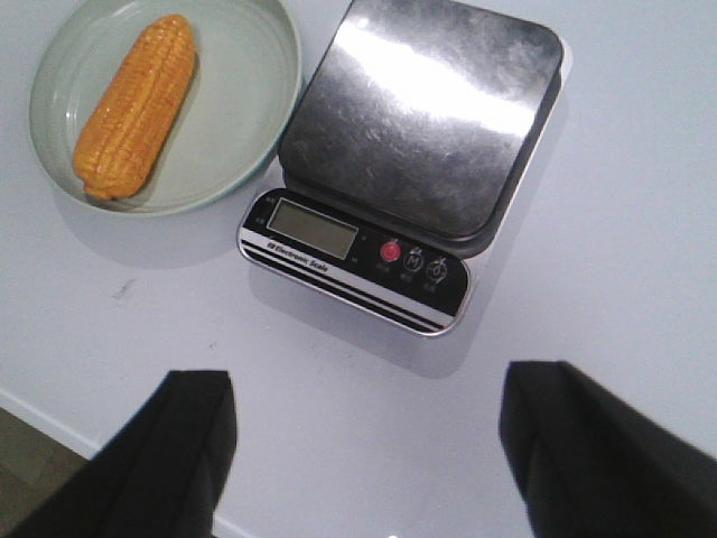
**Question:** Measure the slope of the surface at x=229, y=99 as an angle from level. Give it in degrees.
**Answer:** 1 deg

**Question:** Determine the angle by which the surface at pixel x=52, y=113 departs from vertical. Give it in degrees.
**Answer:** 46 deg

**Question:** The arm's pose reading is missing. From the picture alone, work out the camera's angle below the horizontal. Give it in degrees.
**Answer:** 73 deg

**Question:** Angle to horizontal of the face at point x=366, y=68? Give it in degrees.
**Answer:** 1 deg

